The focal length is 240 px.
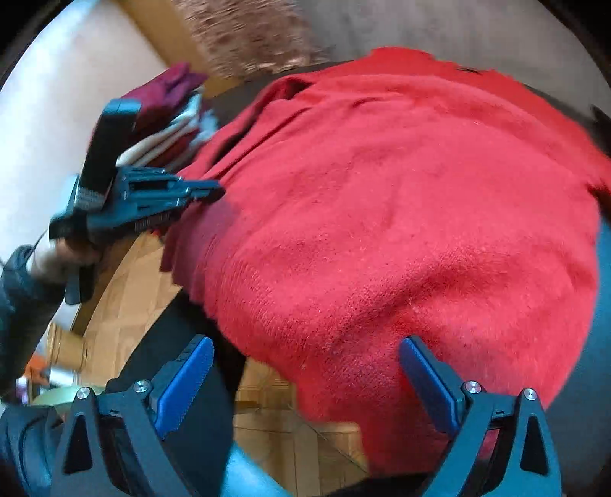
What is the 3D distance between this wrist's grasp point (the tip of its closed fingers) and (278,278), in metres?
0.03

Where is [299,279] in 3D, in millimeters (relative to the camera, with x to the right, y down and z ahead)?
(-2, 9, 131)

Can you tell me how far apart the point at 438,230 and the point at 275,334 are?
108 millimetres

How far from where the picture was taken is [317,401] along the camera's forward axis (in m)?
0.12

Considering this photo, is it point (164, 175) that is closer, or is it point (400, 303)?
point (400, 303)

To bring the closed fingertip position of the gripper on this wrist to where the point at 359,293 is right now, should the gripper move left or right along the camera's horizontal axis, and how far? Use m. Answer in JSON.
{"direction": "right", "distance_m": 0.026}

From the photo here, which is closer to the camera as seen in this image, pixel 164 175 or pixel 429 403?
pixel 429 403

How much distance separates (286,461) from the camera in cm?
58.2

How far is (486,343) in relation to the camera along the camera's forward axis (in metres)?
0.08

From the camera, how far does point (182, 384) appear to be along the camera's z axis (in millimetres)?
76

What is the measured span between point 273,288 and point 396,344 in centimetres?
7.4

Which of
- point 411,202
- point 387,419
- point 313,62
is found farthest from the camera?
point 313,62

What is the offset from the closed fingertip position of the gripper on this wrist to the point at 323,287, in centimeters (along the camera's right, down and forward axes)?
(0.9, -2.4, -0.7)

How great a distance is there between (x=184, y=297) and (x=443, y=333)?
29.0 cm

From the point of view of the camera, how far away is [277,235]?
0.460ft

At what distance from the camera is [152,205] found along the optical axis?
14.9cm

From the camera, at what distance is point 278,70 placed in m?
0.51

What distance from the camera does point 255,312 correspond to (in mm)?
135

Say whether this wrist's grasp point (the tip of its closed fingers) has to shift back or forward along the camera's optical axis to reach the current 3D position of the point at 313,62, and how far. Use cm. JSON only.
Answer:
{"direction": "forward", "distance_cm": 30.5}

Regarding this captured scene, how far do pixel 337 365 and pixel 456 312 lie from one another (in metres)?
0.07

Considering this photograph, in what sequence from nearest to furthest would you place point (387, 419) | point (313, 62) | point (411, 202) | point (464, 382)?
point (464, 382) < point (387, 419) < point (411, 202) < point (313, 62)

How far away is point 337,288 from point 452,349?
2.64 inches

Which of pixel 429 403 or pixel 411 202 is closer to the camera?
pixel 429 403

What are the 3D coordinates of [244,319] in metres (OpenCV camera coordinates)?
(-0.037, 0.035, 0.142)

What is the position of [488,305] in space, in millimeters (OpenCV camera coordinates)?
(95, 21, 92)

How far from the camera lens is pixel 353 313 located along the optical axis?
0.356ft
